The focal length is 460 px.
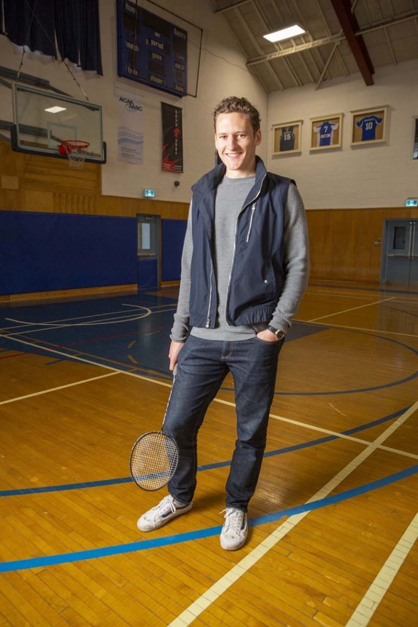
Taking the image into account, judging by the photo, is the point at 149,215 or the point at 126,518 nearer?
the point at 126,518

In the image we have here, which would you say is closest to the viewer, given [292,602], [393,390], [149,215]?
[292,602]

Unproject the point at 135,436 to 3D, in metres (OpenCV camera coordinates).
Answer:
(-0.55, 0.92, 3.42)

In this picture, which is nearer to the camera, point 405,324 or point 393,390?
point 393,390

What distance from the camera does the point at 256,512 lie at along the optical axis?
2477 mm

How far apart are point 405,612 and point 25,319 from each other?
7.75m

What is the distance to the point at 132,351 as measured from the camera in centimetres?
605

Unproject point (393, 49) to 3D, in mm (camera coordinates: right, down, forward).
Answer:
(5697, -8140, 14195)

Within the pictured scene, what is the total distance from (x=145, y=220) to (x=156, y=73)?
4.06 meters

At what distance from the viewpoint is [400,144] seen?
1462 centimetres

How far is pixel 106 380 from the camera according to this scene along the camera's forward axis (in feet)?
15.7

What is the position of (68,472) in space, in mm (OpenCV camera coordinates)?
(-880, 998, 2893)

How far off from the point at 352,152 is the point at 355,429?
14.1 m

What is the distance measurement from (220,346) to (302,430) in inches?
73.8

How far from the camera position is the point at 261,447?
2.16 metres

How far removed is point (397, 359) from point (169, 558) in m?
4.51

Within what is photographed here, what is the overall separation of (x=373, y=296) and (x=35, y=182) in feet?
29.3

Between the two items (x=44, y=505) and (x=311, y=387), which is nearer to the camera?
(x=44, y=505)

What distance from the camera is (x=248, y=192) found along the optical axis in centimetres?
198

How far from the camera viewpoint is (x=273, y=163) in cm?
1756

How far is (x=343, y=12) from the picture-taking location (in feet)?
42.6

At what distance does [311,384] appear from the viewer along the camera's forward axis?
474 cm

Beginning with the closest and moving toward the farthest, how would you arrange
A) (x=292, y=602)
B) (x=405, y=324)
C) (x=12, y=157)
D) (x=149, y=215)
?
(x=292, y=602), (x=405, y=324), (x=12, y=157), (x=149, y=215)
